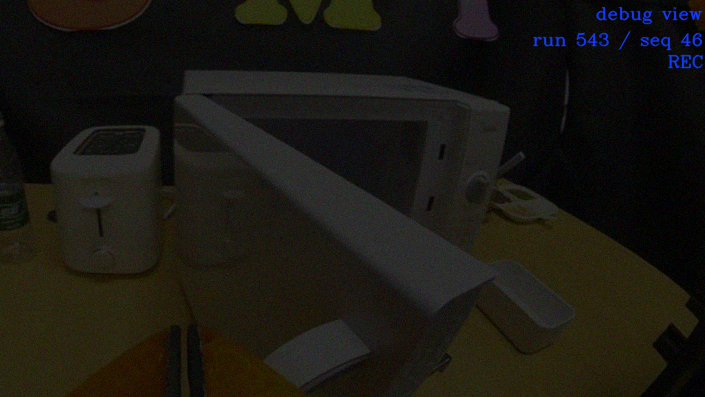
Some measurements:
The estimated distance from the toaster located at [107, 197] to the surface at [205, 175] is 16.8 centimetres.
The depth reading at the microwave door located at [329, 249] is 14.4 centimetres.
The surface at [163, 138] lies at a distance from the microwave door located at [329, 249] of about 65.5 centimetres.
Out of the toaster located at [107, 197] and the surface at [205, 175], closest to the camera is the surface at [205, 175].
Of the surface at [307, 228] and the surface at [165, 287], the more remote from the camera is the surface at [165, 287].
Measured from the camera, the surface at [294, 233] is 16.3 centimetres away.
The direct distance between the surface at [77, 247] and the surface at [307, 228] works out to 34.3 centimetres.
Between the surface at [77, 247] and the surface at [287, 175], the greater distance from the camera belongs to the surface at [77, 247].
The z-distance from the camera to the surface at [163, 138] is 67.9 centimetres.
